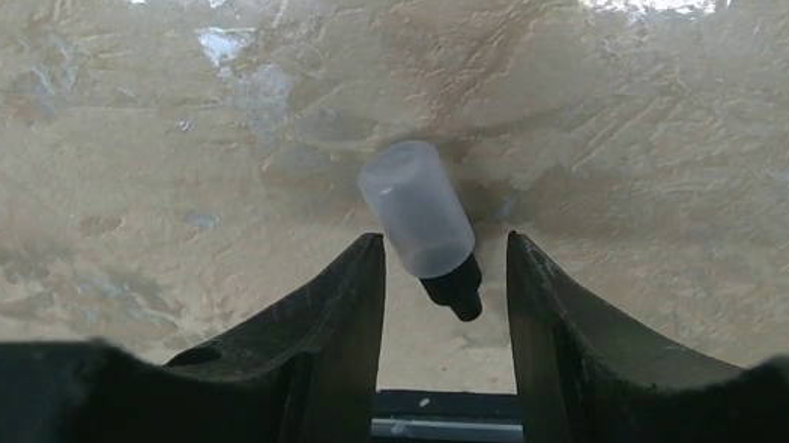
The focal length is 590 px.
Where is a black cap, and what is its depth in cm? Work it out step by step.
Location: (454, 290)
Opposite edges: (439, 304), (480, 282)
Span in pixels = √((480 − 439)² + (304 − 282)²) = 47 px
Physical span ≈ 1.3 cm
Depth = focal length × physical span ÷ span in pixels = 590 × 1.3 ÷ 47 = 16.3 cm
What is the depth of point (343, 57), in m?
0.139
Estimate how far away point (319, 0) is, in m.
0.132
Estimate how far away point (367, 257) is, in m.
0.123
